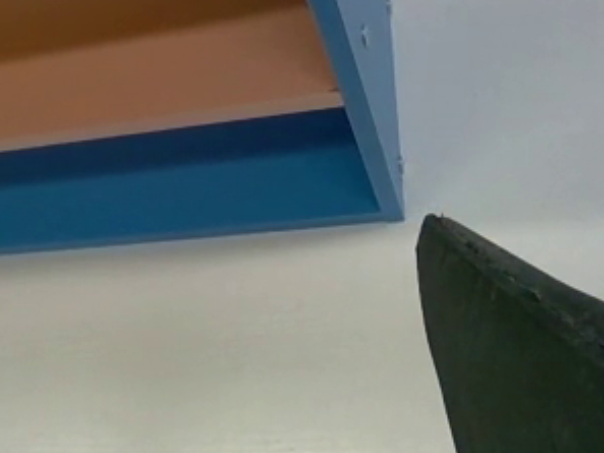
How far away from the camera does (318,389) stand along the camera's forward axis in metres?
0.460

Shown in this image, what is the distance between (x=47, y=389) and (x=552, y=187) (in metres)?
0.325

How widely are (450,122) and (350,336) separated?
0.490 feet

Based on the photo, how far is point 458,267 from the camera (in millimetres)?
131

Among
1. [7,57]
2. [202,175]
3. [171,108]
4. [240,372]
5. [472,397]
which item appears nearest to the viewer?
[472,397]

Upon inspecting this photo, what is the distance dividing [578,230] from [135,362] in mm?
267

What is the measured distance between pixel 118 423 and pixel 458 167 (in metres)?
0.253

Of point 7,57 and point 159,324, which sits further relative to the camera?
point 159,324

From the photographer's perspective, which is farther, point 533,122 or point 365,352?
point 533,122

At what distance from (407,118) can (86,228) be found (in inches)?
8.78

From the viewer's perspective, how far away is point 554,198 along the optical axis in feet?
1.565

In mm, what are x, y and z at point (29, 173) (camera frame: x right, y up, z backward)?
(-196, 38, -561)

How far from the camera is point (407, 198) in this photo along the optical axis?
498 millimetres

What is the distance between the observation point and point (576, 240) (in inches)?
18.25

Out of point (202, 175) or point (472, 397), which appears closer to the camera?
point (472, 397)

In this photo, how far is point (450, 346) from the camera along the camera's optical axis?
13.7cm

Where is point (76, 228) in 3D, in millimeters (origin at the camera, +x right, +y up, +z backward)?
(-152, -1, -532)

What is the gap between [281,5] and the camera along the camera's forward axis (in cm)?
40.2

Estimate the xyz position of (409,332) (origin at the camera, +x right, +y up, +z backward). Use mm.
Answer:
(58, -57, -462)

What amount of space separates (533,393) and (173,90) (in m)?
0.319

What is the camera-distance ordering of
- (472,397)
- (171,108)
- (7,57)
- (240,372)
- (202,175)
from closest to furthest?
(472,397), (171,108), (7,57), (240,372), (202,175)

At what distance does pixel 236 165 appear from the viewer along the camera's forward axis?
1.724ft

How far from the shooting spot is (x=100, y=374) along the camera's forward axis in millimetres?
491
